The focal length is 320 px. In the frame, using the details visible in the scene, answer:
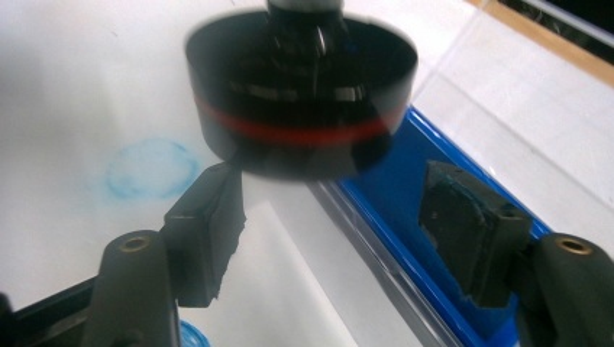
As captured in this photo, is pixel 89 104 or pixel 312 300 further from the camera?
pixel 89 104

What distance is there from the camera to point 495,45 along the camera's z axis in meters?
0.320

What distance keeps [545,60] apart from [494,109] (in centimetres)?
12.3

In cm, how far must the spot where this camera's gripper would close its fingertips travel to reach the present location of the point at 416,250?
6.4

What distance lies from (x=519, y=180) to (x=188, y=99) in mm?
229

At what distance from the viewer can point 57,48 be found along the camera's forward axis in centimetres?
23.5

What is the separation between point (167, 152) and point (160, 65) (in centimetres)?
8.9

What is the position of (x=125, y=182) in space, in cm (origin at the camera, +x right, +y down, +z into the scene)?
(-9.9, 0.5, 17.2)

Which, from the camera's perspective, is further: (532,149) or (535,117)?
(535,117)

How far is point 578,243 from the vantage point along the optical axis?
6.6 centimetres

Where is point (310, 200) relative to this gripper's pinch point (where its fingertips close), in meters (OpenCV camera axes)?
(-0.006, 0.009, 0.065)

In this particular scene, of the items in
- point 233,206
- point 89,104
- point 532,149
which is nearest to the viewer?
point 233,206

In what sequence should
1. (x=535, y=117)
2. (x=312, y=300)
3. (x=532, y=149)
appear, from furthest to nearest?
1. (x=535, y=117)
2. (x=532, y=149)
3. (x=312, y=300)

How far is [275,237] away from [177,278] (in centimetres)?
9.2

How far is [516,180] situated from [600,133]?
0.109 metres

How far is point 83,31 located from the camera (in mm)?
252

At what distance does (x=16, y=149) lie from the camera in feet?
0.580

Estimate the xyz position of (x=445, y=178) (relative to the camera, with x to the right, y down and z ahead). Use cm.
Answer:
(3.9, 0.1, 8.8)

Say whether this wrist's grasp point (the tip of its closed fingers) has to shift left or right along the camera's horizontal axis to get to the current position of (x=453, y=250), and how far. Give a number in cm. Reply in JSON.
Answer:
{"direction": "right", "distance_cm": 3.1}

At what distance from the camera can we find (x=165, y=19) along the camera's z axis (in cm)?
27.6

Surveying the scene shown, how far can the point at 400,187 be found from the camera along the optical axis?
0.172 m

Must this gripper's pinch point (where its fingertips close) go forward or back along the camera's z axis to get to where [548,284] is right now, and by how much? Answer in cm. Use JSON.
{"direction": "back", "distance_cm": 5.4}

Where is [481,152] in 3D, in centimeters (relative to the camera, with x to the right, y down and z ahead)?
(12.2, -1.4, 21.8)

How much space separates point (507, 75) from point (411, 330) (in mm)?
256

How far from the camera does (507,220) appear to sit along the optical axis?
68 millimetres

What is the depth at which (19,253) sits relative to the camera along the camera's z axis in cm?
14.3

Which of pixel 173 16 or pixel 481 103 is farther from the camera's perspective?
pixel 173 16
